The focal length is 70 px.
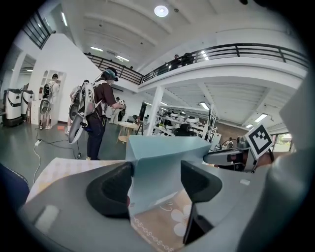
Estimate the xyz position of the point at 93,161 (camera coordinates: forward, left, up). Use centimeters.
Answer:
(36.8, 41.4, -24.0)

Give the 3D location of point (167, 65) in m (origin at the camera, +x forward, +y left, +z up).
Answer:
(2.956, -0.499, 2.886)

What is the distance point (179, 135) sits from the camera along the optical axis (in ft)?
5.323

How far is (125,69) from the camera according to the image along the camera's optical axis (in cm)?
383.8

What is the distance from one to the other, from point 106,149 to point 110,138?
2.222 ft

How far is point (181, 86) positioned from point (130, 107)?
4.209 m

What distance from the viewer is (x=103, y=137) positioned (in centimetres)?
216.7

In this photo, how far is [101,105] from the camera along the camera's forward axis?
0.900m

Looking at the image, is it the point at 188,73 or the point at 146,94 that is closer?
the point at 188,73

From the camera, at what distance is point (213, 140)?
5210 millimetres

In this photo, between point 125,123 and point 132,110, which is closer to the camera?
point 125,123

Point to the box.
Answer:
(161, 158)

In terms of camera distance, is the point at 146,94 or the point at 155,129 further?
the point at 146,94

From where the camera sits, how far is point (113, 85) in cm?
428.3

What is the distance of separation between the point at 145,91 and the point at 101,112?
3.703 metres

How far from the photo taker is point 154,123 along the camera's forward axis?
3.014 m

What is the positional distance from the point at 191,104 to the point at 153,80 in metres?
3.010

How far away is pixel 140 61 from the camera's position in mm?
5600
